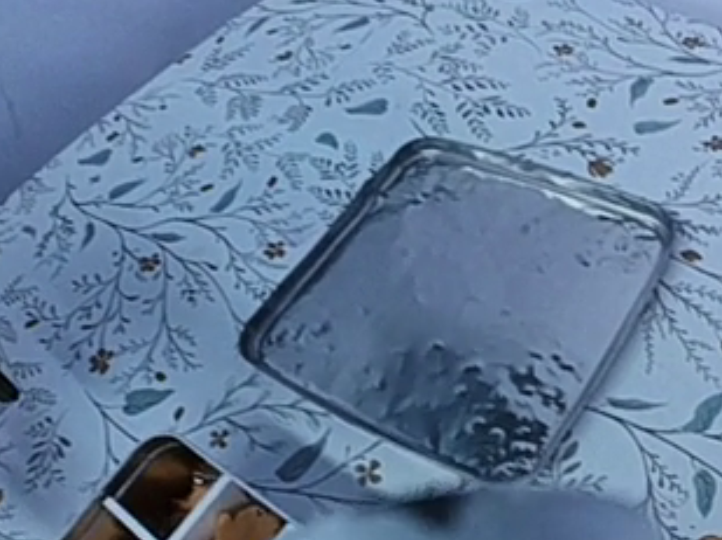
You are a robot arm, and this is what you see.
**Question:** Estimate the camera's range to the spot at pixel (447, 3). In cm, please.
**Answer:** That's 62.0 centimetres.

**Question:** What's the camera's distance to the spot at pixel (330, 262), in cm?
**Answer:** The depth is 46.2 centimetres.

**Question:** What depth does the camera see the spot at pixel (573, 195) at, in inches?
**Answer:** Close to 17.6 inches.

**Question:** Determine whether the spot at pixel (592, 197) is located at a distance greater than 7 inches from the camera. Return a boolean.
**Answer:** True

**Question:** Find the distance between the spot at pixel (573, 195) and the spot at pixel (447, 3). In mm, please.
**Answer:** Best guess: 251 millimetres.

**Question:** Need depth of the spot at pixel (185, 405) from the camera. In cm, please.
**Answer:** It's 42.9 centimetres away.

